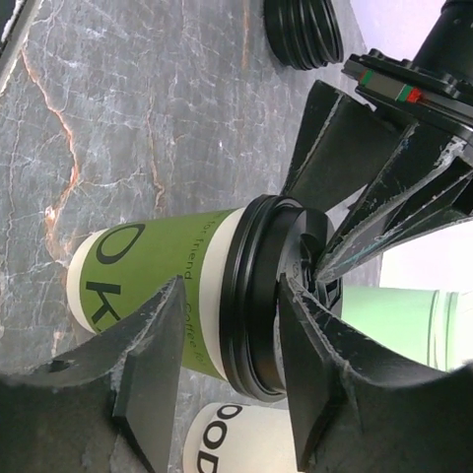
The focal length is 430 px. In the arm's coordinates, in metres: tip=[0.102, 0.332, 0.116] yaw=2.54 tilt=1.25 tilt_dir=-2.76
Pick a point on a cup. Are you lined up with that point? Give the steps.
Cup: at (238, 439)
Going straight down, the gripper lands at: (229, 285)
Offset right in the picture ~ 0.118 m
Offset up in the picture ~ -0.115 m
Picture right, in the arm's axes = (cos(yaw), sin(yaw)) = (cos(2.54), sin(2.54)) = (-0.824, 0.566)
Picture up, in the arm's axes = (-sin(yaw), cos(yaw)) = (-0.566, -0.824)
Move = offset right * picture right + offset up * picture up = 0.118 * (-0.824, 0.566) + (-0.115) * (-0.566, -0.824) = (-0.032, 0.162) m
Goal = tip + move = (0.102, 0.332) + (-0.032, 0.162) = (0.070, 0.494) m
Length of the move = sqrt((-0.032)**2 + 0.162**2) = 0.165 m
Lined up (within 0.02 m)? 0.165 >= 0.02, so no
